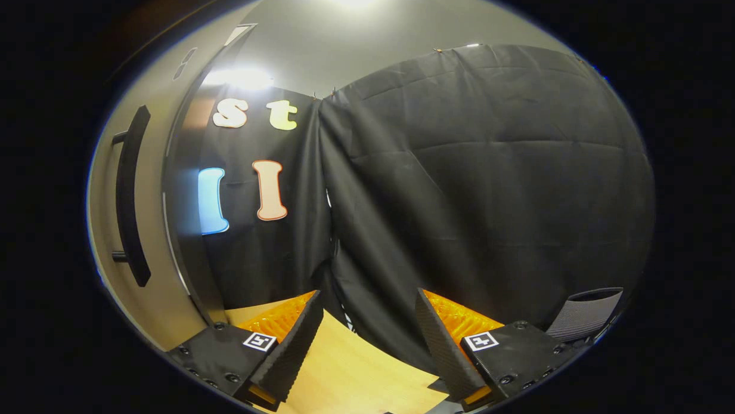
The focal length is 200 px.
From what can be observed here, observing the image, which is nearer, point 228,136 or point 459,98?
point 459,98

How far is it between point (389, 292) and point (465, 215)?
447 millimetres

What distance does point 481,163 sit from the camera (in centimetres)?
49.6

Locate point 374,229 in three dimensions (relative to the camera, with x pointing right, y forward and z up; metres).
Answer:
(0.027, 0.763, -0.105)

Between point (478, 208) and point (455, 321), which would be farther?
point (478, 208)

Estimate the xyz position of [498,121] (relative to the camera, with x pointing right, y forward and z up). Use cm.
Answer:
(41.1, 44.1, 31.4)

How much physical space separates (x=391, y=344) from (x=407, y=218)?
0.68m

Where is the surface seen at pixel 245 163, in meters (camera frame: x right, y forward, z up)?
(-0.523, 0.680, 0.218)

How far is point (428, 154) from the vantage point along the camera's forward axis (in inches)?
24.15

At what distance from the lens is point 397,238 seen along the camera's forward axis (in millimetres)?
710

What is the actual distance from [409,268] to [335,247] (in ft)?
1.35

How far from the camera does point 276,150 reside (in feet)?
2.67

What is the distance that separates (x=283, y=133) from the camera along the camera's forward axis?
0.86 m

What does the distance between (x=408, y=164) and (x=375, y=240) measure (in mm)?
360

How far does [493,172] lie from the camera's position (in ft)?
1.56

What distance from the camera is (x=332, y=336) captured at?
0.48 meters

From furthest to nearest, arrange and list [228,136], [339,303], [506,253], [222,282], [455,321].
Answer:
[339,303]
[228,136]
[222,282]
[506,253]
[455,321]

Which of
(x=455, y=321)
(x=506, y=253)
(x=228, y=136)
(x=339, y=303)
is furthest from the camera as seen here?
(x=339, y=303)

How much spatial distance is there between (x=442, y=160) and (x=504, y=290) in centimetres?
53.3

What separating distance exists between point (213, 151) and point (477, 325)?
3.041ft

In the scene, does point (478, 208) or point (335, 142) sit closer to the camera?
point (478, 208)

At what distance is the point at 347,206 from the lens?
83.9cm

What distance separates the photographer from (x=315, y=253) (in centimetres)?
87.5
